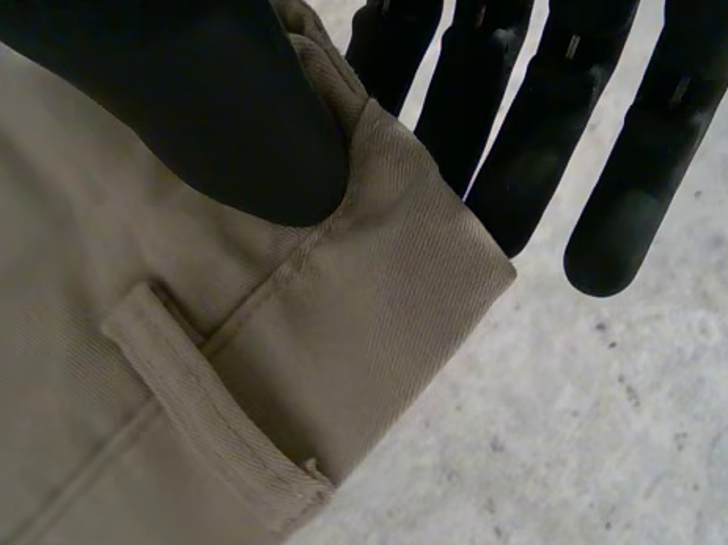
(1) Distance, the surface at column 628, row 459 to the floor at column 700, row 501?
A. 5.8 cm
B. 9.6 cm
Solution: B.
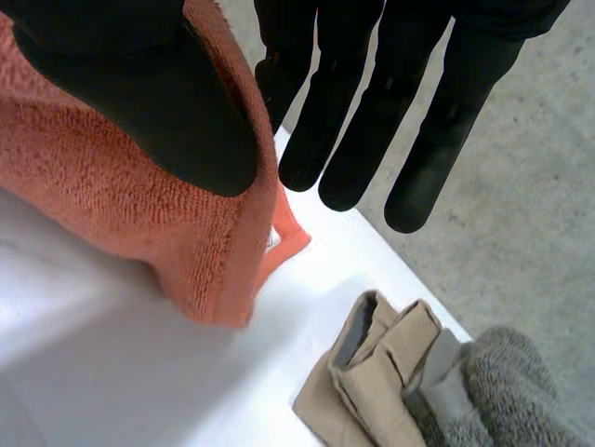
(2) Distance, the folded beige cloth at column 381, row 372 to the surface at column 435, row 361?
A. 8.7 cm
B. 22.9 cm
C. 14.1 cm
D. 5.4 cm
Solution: A.
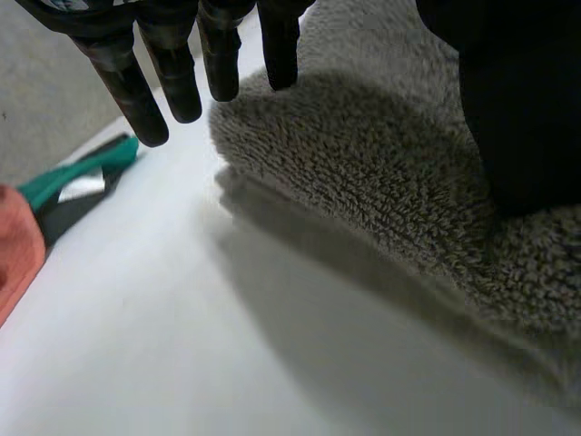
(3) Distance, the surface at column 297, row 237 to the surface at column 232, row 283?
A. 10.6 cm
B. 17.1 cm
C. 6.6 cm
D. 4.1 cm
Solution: D.
